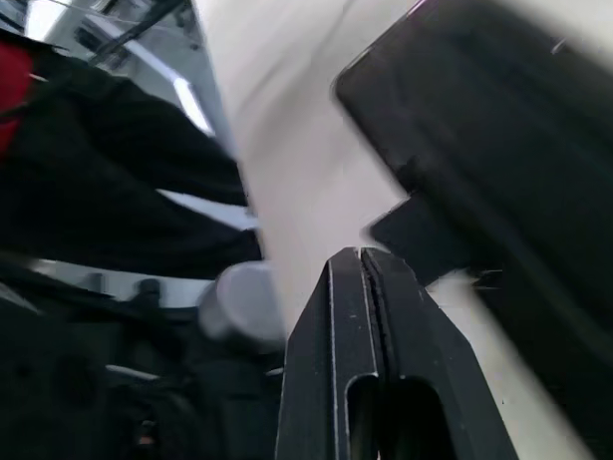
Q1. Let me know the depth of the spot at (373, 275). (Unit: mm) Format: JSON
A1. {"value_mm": 77}

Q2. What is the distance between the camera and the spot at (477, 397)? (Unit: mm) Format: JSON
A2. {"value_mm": 57}

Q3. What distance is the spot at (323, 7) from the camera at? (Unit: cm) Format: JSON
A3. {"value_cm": 27.2}

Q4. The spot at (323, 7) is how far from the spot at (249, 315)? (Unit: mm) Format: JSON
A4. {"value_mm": 269}

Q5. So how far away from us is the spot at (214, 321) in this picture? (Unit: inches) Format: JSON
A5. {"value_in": 15.4}

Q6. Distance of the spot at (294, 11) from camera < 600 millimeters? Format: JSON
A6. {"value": true}

